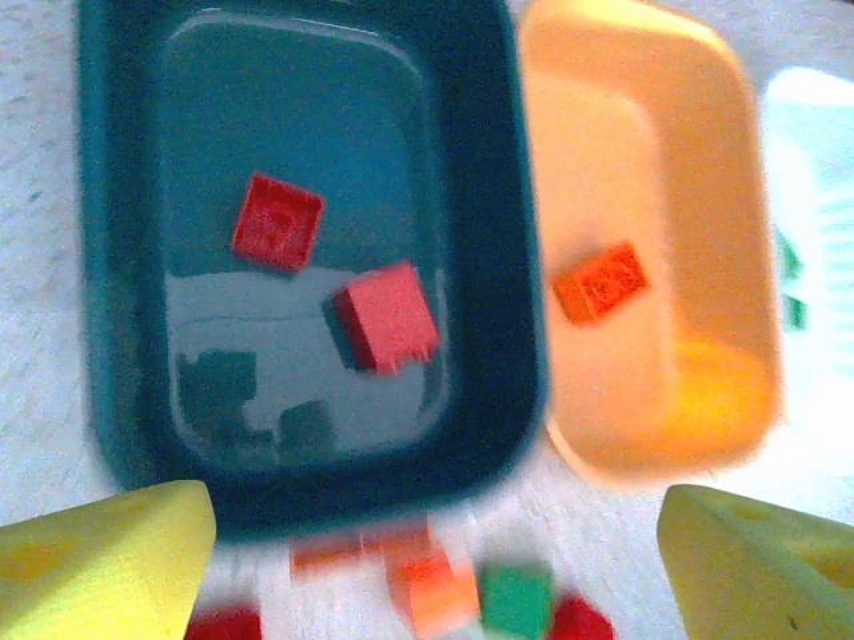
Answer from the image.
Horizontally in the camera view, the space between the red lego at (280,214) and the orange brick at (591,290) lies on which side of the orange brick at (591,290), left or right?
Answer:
left
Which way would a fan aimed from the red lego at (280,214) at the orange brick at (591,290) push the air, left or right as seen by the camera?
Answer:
right
